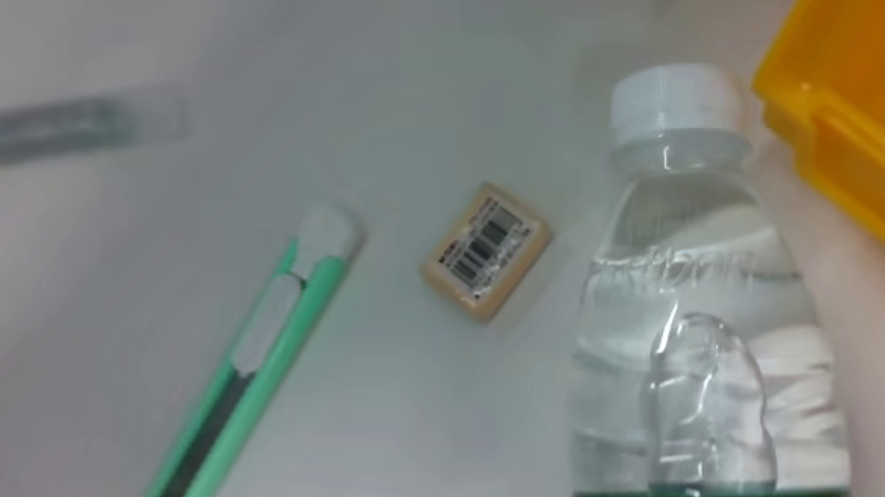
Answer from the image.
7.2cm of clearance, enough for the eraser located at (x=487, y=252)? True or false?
true
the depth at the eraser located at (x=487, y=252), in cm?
25cm
